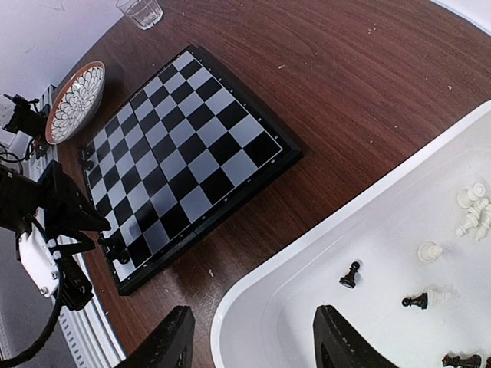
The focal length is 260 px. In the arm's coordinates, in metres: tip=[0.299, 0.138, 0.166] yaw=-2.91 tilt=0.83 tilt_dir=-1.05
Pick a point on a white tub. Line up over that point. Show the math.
White tub: pixel (261, 329)
Where the gripper would land: (303, 295)
Error right in the picture ≈ -0.037 m
Error up in the picture ≈ -0.031 m
Picture right, in the arm's axes = (cos(yaw), sin(yaw)) = (cos(-2.91), sin(-2.91)) = (-0.973, -0.230)
Picture up, in the arm's axes = (-sin(yaw), cos(yaw)) = (0.230, -0.973)
Move = error right × picture right + error up × picture up = -0.037 × (-0.973, -0.230) + (-0.031) × (0.230, -0.973) = (0.029, 0.039) m
New position = tip + move = (0.299, 0.138) + (0.029, 0.039) = (0.328, 0.177) m
Length of the move = √(0.029² + 0.039²) = 0.049 m
Lined up before the move (within 0.02 m)? 0.049 ≥ 0.02, so no
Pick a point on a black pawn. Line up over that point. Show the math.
Black pawn: pixel (348, 281)
Where the gripper would land: (303, 295)
Error right in the picture ≈ 0.042 m
Error up in the picture ≈ 0.010 m
Picture right, in the arm's axes = (cos(yaw), sin(yaw)) = (cos(-2.91), sin(-2.91)) = (-0.973, -0.230)
Picture up, in the arm's axes = (-sin(yaw), cos(yaw)) = (0.230, -0.973)
Move = error right × picture right + error up × picture up = 0.042 × (-0.973, -0.230) + 0.010 × (0.230, -0.973) = (-0.039, -0.019) m
New position = tip + move = (0.299, 0.138) + (-0.039, -0.019) = (0.260, 0.119) m
Length of the move = √((-0.039)² + (-0.019)²) = 0.043 m
Lined up before the move (within 0.02 m)? 0.043 ≥ 0.02, so no
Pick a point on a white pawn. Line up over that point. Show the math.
White pawn: pixel (428, 252)
Where the gripper would land: (303, 295)
Error right in the picture ≈ 0.123 m
Error up in the picture ≈ 0.025 m
Picture right, in the arm's axes = (cos(yaw), sin(yaw)) = (cos(-2.91), sin(-2.91)) = (-0.973, -0.230)
Picture up, in the arm's axes = (-sin(yaw), cos(yaw)) = (0.230, -0.973)
Move = error right × picture right + error up × picture up = 0.123 × (-0.973, -0.230) + 0.025 × (0.230, -0.973) = (-0.114, -0.053) m
New position = tip + move = (0.299, 0.138) + (-0.114, -0.053) = (0.185, 0.085) m
Length of the move = √((-0.114)² + (-0.053)²) = 0.126 m
Lined up before the move (within 0.02 m)? 0.126 ≥ 0.02, so no
